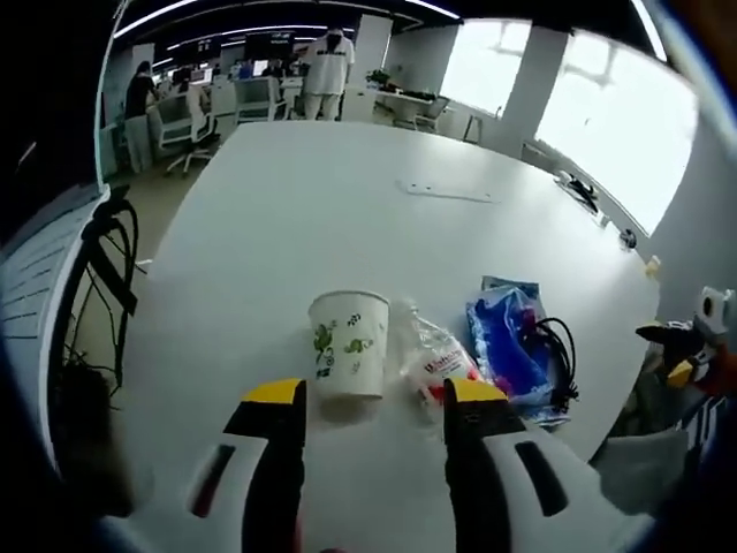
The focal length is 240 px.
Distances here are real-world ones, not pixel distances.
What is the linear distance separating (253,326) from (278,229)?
0.514 ft

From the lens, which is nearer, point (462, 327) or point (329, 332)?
point (329, 332)

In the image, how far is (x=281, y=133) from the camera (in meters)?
0.639

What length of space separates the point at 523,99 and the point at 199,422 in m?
3.591

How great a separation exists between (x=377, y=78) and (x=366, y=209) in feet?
11.538

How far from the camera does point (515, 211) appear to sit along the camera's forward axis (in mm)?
556

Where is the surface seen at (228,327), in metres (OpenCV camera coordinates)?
(-0.150, 0.054, 0.211)

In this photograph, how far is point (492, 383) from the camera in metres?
0.204

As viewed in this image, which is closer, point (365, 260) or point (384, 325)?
point (384, 325)

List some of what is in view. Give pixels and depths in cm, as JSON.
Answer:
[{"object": "paper cup", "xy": [348, 358], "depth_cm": 16.3}, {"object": "white table", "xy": [288, 219], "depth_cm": 34.3}]

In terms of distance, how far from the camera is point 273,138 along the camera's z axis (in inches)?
23.32

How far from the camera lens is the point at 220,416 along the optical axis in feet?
0.500

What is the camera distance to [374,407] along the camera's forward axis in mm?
193

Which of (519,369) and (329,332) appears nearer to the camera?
(329,332)

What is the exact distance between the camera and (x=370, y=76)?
268.3 cm

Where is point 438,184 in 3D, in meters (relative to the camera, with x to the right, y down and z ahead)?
(0.149, -0.213, 0.538)

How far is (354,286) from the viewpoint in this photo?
28.2 cm

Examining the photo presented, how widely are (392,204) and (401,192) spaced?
0.192ft
